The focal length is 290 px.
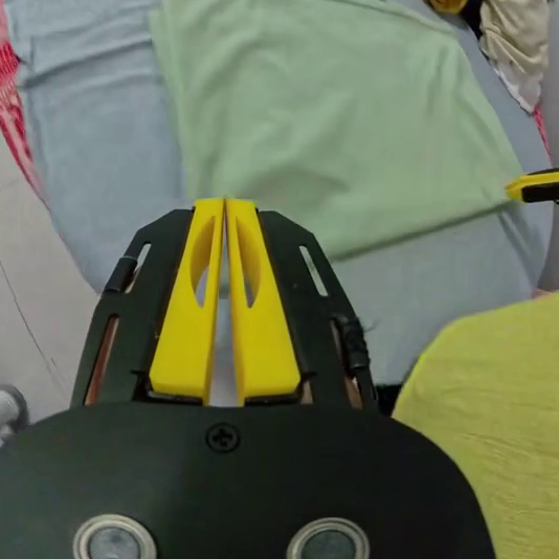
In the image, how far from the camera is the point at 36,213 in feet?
2.756

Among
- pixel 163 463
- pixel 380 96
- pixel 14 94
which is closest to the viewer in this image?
pixel 163 463

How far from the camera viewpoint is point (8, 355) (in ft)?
2.711

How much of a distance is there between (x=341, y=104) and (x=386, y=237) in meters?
0.166

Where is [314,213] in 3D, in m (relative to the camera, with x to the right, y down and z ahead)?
(0.036, -0.065, 0.290)

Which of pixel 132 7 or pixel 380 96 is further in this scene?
pixel 380 96

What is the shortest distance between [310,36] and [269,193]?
0.236 metres

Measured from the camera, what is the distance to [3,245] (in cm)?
79.7

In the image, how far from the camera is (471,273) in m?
0.416

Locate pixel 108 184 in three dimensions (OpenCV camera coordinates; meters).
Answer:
(-0.152, -0.080, 0.223)

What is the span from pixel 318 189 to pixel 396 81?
24.3 centimetres

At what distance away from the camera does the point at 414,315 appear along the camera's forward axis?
36.0 cm

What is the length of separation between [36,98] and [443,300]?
0.544 metres

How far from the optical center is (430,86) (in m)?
0.396

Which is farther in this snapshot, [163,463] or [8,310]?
[8,310]

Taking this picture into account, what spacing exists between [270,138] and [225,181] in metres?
0.066

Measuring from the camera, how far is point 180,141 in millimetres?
243

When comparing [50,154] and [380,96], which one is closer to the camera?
[50,154]

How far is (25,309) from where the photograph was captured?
2.781 ft

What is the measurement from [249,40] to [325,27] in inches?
5.28

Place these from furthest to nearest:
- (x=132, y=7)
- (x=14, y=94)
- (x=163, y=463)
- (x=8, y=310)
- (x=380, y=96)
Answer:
(x=8, y=310), (x=380, y=96), (x=132, y=7), (x=14, y=94), (x=163, y=463)

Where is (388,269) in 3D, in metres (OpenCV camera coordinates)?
(0.129, -0.008, 0.343)

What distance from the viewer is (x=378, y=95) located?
338 millimetres
